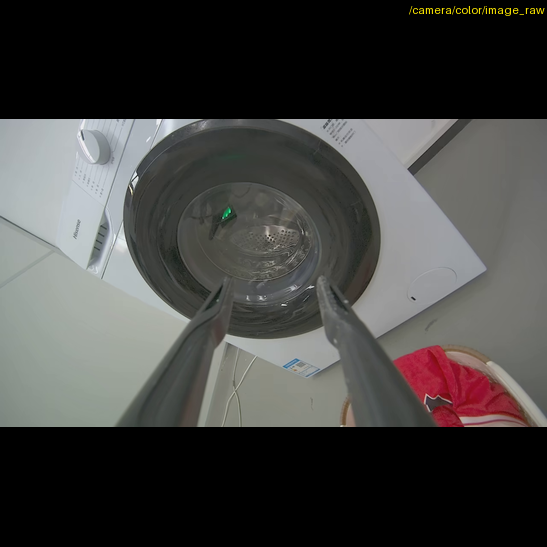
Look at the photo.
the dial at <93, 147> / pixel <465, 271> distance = 827mm.
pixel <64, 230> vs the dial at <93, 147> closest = The dial at <93, 147>.
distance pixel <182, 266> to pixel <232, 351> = 1201mm.
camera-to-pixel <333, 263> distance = 428mm.
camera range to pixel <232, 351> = 1520mm.
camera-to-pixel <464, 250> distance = 450mm.
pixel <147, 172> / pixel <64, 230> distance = 333mm.
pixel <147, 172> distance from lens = 329mm.
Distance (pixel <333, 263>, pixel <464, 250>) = 301mm.
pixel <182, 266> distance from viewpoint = 479mm.
